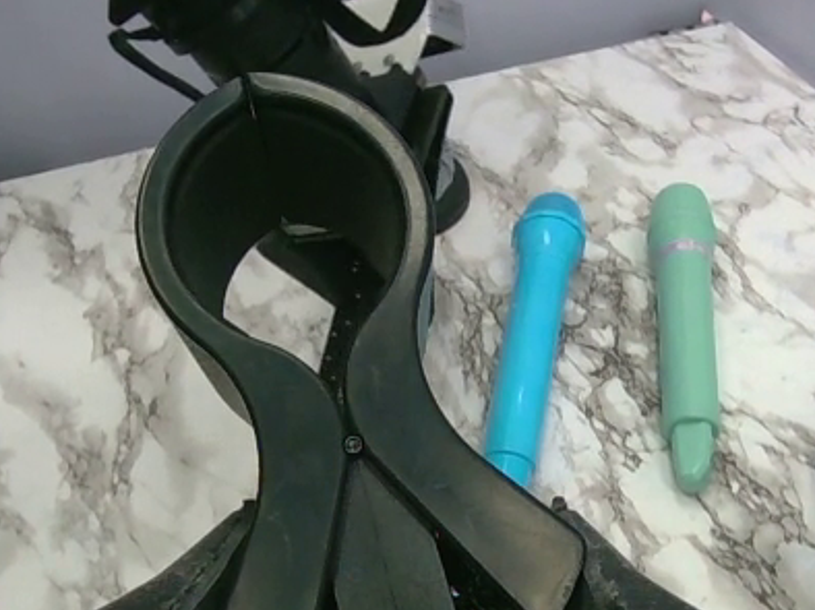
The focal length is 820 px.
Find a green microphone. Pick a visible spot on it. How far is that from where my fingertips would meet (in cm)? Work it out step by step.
Where the fingertips would meet: at (408, 531), depth: about 14.9 cm
Green microphone: at (681, 234), depth: about 53.0 cm
Ahead = object depth - fingertip depth = 53.0 - 14.9 = 38.1 cm
Right of the fingertips: about 16.3 cm
Down from the fingertips: about -14.4 cm
Straight-line distance = sqrt(ahead^2 + right^2 + down^2) = sqrt(38.1^2 + 16.3^2 + (-14.4)^2) = 43.9 cm
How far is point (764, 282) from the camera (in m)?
0.560
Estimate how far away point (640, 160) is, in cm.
64.7
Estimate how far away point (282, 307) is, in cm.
54.9
